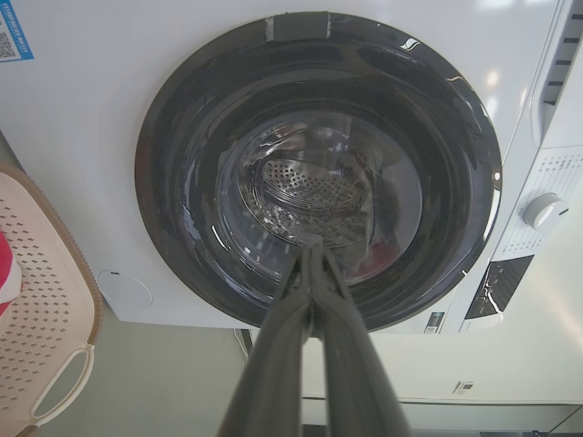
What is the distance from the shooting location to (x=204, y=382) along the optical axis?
1081 mm

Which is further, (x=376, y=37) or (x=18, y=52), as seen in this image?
(x=18, y=52)

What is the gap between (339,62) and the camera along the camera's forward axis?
29.1cm

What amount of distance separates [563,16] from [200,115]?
392 millimetres

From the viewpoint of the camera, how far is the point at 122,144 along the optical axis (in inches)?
15.64

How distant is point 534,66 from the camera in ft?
0.927

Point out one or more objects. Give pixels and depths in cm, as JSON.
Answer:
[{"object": "round dark door", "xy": [182, 181], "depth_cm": 39.7}]

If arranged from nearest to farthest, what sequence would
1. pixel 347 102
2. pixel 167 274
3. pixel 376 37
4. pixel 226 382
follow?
pixel 376 37
pixel 347 102
pixel 167 274
pixel 226 382

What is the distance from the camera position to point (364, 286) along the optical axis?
0.483m

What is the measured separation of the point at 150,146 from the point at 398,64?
0.300m

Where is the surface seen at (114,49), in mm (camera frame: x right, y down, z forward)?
(-196, -188, 327)

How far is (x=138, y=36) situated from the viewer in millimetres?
316

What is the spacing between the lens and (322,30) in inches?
10.68

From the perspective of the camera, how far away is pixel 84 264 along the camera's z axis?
433mm

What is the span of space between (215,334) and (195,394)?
20.9 cm

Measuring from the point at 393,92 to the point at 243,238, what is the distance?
12.02 inches

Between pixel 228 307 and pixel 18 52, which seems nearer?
pixel 18 52

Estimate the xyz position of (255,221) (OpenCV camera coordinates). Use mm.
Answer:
(-57, 5, 476)
